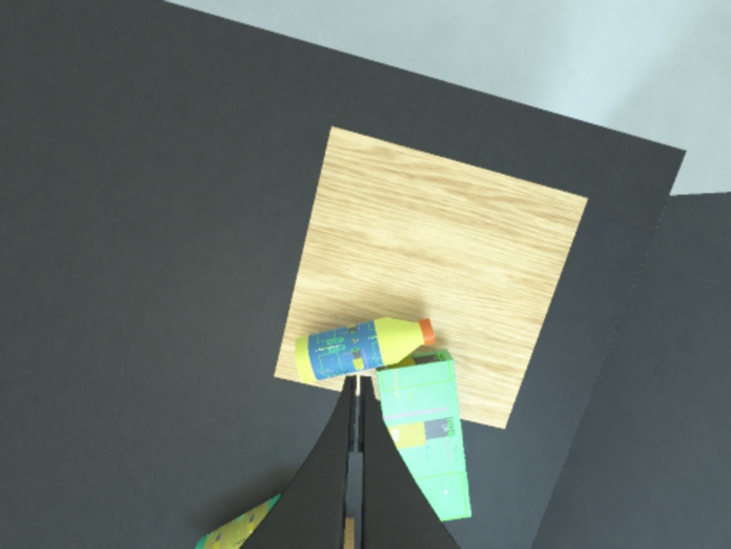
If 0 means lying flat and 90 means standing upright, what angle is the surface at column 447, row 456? 0 deg
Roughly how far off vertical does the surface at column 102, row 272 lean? 90 deg
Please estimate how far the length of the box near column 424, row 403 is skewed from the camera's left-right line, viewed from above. 81 deg
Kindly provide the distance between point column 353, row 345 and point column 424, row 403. 12.0 cm
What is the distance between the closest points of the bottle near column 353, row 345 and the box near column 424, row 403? 0.5 cm
